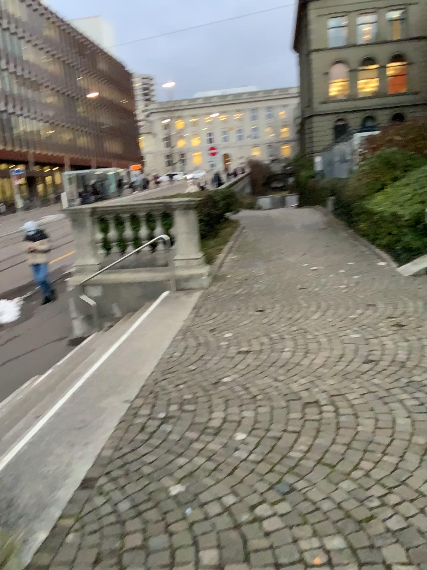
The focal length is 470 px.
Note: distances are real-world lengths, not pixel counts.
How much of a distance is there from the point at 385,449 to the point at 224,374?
5.22ft

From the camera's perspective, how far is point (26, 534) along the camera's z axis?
7.29 feet

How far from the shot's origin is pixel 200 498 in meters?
2.43

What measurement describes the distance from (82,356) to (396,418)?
3.14 meters

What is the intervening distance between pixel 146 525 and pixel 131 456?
65cm

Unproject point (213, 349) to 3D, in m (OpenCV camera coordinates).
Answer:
(0.01, 0.69, 4.57)

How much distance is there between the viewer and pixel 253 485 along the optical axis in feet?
8.16

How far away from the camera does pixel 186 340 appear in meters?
4.86

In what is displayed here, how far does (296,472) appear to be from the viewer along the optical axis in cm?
255

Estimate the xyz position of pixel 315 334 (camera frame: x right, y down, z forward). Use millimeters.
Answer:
(1047, 560, 4770)

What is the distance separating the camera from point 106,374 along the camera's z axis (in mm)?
4242

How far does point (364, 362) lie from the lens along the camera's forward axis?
156 inches

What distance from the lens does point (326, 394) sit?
11.2 ft

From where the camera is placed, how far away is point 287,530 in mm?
2133

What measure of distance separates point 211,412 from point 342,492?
1214 mm

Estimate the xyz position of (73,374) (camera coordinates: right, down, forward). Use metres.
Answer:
(-1.30, 0.89, 4.40)

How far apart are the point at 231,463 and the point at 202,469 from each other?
6.7 inches
